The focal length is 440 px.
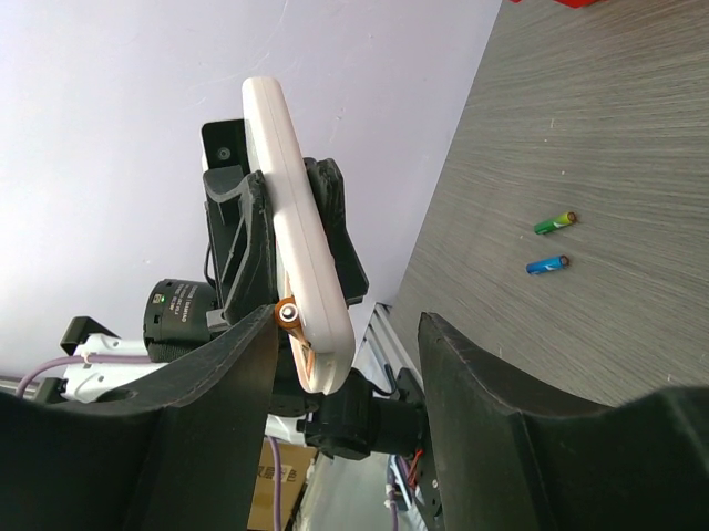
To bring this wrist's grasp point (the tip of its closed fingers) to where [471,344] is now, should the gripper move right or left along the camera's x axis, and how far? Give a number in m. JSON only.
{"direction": "right", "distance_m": 0.031}

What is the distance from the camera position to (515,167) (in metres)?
0.477

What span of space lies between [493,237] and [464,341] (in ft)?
1.299

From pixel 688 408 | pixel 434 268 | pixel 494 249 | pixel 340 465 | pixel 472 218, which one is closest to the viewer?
pixel 688 408

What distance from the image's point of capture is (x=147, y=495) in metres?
0.061

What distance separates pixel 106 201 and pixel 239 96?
263 mm

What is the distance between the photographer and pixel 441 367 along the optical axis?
4.24 inches

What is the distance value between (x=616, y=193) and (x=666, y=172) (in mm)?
40

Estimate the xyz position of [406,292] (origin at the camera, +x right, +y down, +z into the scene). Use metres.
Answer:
(0.079, 0.044, 0.690)

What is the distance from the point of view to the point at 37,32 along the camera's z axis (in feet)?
1.906

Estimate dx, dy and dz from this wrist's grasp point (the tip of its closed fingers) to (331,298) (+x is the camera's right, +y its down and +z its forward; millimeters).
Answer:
(-5, -7, -5)

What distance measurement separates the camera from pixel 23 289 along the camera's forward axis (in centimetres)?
69.0

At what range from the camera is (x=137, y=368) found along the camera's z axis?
15.26 inches

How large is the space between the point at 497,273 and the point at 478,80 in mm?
328

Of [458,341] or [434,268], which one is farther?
[434,268]

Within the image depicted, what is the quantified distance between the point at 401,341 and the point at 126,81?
1.812 feet

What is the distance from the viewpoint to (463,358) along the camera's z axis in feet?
0.317

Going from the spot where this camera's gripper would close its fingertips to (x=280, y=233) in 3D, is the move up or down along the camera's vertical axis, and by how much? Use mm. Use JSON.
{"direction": "up", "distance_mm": 29}

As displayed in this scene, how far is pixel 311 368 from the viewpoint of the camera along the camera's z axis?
150 mm

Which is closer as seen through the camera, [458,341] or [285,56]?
[458,341]

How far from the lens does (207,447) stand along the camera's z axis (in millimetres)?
77

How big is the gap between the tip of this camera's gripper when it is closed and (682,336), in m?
0.225

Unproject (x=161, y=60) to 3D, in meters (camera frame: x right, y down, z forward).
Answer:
(-0.280, -0.295, 0.618)

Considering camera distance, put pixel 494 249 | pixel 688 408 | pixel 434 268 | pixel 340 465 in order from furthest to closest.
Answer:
pixel 340 465 > pixel 434 268 > pixel 494 249 > pixel 688 408

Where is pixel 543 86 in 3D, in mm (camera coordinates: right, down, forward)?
(202, -193, 464)

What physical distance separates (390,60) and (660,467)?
71.3 cm

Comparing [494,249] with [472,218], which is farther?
[472,218]
